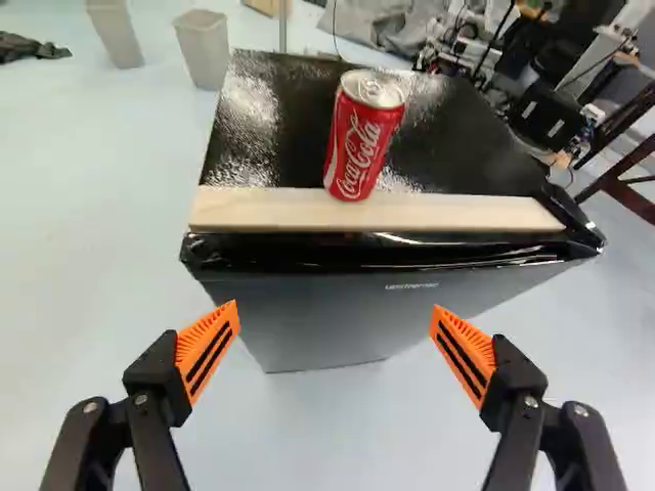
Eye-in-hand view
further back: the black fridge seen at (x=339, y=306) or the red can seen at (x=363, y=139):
The black fridge.
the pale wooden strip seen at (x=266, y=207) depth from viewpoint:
25.2 centimeters.
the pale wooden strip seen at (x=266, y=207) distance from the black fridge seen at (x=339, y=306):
16.8 centimeters.
